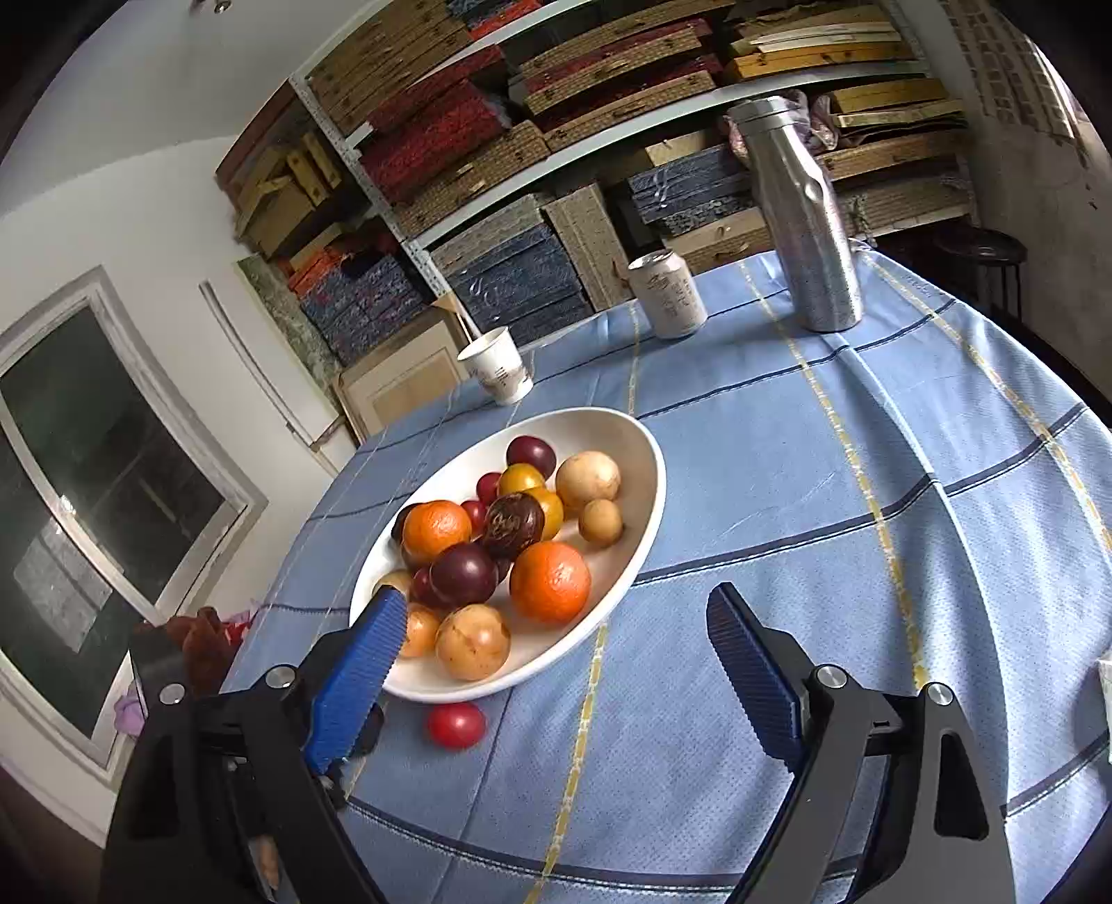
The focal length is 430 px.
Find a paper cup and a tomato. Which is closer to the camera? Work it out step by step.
Paper cup: at (492, 359), depth ~ 49.6 cm
Tomato: at (453, 726), depth ~ 18.8 cm
Depths: 18.8 < 49.6
Closer: tomato
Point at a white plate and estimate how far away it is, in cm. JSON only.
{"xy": [573, 431], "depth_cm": 34.9}
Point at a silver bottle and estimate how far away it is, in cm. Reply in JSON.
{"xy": [793, 190], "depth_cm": 24.5}
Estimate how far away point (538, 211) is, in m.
1.147
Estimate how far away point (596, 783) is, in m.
0.157
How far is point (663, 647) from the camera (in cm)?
19.7
